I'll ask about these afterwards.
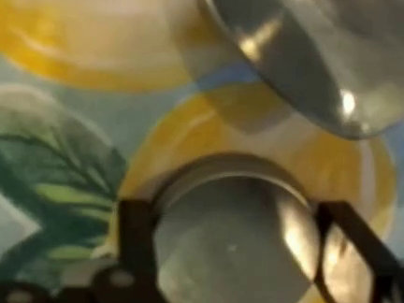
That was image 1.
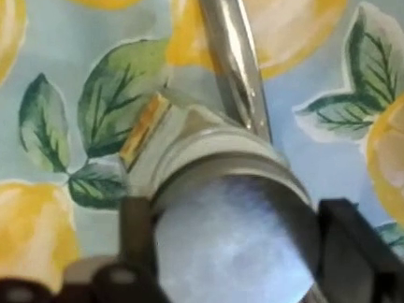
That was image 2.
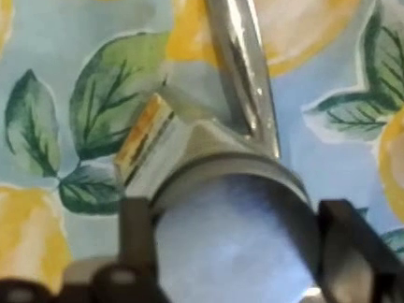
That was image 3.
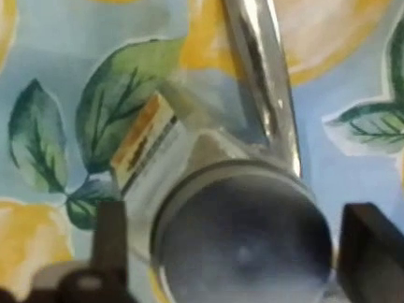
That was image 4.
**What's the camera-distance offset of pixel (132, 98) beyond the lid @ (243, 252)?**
Roughly 8.7 centimetres farther from the camera.

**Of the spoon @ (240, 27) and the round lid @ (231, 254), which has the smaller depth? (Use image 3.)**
Closer: the round lid

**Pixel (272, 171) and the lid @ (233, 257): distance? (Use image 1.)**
Just about 2.2 centimetres.

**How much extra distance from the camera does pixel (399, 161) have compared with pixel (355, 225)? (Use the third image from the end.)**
by 16.8 centimetres

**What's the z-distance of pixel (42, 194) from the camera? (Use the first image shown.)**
16.3 centimetres, roughly.

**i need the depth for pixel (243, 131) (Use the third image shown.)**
That's 28.0 centimetres.

